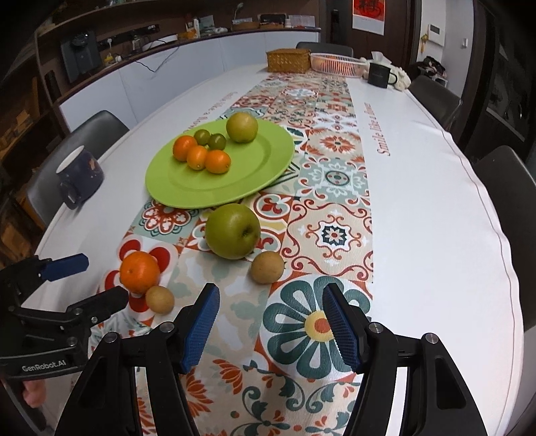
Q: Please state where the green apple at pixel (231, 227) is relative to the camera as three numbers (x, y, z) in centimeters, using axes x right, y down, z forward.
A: (-3.1, -0.2, 16.1)
